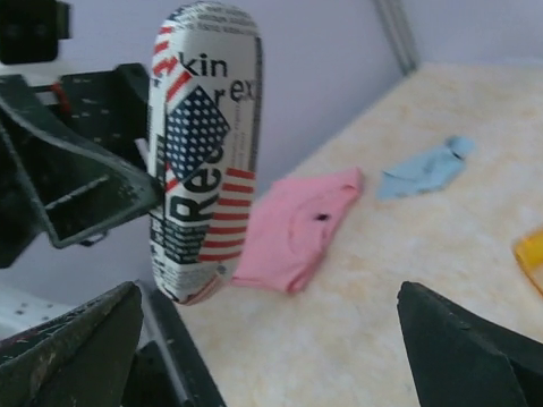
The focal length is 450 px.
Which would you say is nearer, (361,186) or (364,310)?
(364,310)

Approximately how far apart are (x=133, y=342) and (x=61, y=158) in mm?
148

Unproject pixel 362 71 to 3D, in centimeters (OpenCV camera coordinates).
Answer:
(19.3, -27.8, 95.3)

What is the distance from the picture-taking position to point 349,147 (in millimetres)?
838

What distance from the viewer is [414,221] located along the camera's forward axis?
59.5 centimetres

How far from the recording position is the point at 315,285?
0.60 m

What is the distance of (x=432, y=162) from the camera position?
2.170ft

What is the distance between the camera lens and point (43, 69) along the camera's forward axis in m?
0.29

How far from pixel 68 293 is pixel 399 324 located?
62.5 cm

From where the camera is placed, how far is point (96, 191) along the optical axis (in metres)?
0.24

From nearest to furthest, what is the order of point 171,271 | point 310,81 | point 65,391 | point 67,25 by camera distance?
point 65,391 → point 171,271 → point 67,25 → point 310,81

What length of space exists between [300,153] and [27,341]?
2.866 ft

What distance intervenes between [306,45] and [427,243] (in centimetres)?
50.2

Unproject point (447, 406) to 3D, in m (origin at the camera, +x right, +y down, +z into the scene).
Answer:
(0.043, 0.050, 0.104)

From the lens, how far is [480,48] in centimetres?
81.4

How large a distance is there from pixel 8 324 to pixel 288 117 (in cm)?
61.4

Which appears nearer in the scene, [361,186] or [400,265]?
[400,265]

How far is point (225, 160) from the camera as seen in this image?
0.22 m

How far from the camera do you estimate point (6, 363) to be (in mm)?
80

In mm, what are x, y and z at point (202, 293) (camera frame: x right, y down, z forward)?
(-38, 50, 245)

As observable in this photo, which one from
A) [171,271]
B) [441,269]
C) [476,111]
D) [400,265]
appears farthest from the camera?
[476,111]

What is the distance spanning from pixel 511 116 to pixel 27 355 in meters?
0.72

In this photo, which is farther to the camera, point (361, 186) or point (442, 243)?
point (361, 186)
